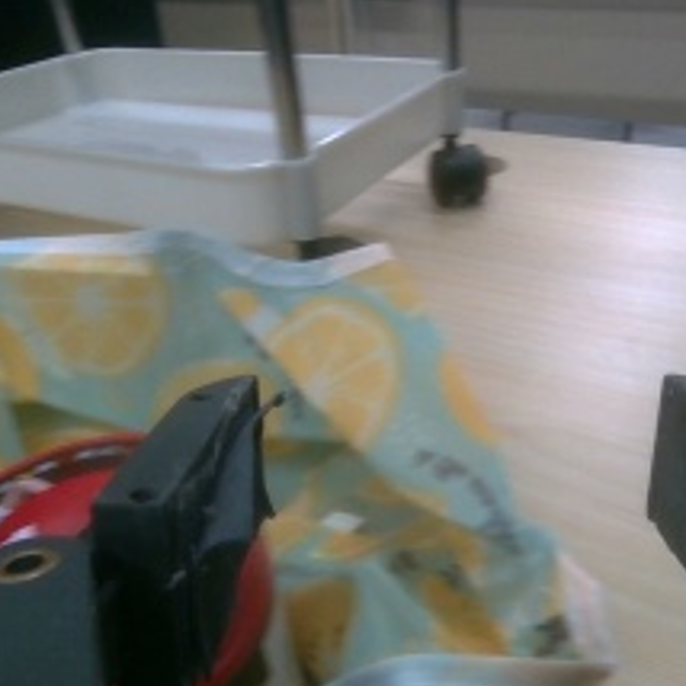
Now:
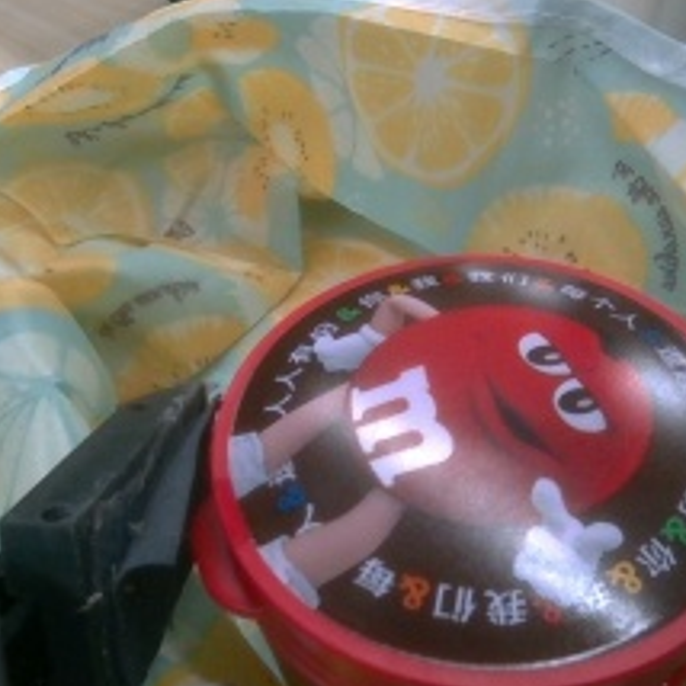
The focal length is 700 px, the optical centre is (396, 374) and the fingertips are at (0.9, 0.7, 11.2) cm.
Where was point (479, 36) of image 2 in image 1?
[117, 266]
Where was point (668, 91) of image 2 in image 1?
[251, 286]
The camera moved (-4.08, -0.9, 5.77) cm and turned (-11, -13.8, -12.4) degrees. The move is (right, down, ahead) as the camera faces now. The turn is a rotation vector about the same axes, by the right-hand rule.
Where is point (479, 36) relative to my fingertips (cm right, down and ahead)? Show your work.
Same point in image 1: (117, 266)
Lens distortion: small
With the camera's turn undone = (117, 266) rotated by (11, 13.8, 12.4) degrees = (331, 94)
Shift in x = 331 - 479 = -148 px
Pixels from centre = 331 - 396 = -65 px
Depth = (focal length × move right - pixels from centre × move ahead) / shift = (700 × (-4.08) - (-65) × 5.77) / (-148) = (-2856 - (-375.05)) / (-148) = -2480.95 / (-148) = 16.8 cm
Right of the camera = (x - centre x) × depth / focal length = (479 - 396) × 16.8 / 700 = 2.0 cm
Down from the camera = (y - centre y) × depth / focal length = (36 - 374) × 16.8 / 700 = -8.1 cm
Offset = (right, down, depth) - fingertips = (2.0, -8.1, 16.8) - (0.9, 0.7, 11.2) = (1.1, -8.8, 5.6) cm
Would the fingertips close on that exact spot? no
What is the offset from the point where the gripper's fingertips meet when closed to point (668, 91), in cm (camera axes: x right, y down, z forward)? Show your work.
Same point in image 1: (251, 286)
Lens distortion: small
With the camera's turn undone = (251, 286) rotated by (11, 13.8, 12.4) degrees = (456, 136)
Shift in x = 456 - 668 = -212 px
Pixels from centre = 456 - 396 = 60 px
Depth = (focal length × move right - pixels from centre × move ahead) / shift = (700 × (-4.08) - 60 × 5.77) / (-212) = (-2856 - 346.2) / (-212) = -3202.2 / (-212) = 15.1 cm
Right of the camera = (x - centre x) × depth / focal length = (668 - 396) × 15.1 / 700 = 5.9 cm
Down from the camera = (y - centre y) × depth / focal length = (91 - 374) × 15.1 / 700 = -6.1 cm
Offset = (right, down, depth) - fingertips = (5.9, -6.1, 15.1) - (0.9, 0.7, 11.2) = (5.0, -6.8, 3.9) cm
Would the fingertips close on that exact spot? no
